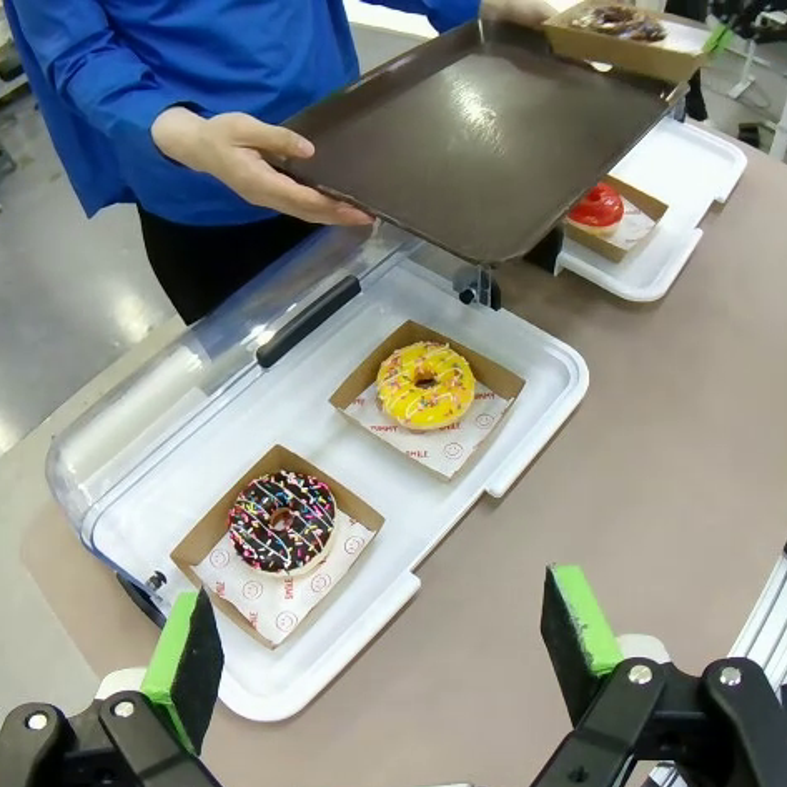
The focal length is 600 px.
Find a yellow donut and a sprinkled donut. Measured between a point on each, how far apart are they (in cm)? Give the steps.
Yellow donut: at (426, 383), depth ≈ 57.8 cm
Sprinkled donut: at (282, 516), depth ≈ 49.8 cm
Offset across the image ≈ 17.3 cm
Depth offset = 57.8 - 49.8 = 8.0 cm
Distance = sqrt(offset across the image^2 + depth offset^2) = sqrt(17.3^2 + 8.0^2) = 19.1 cm
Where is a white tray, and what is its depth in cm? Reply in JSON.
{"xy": [133, 528], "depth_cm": 54.6}
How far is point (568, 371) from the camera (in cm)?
57.0
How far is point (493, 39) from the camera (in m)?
0.56
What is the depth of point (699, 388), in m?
0.57
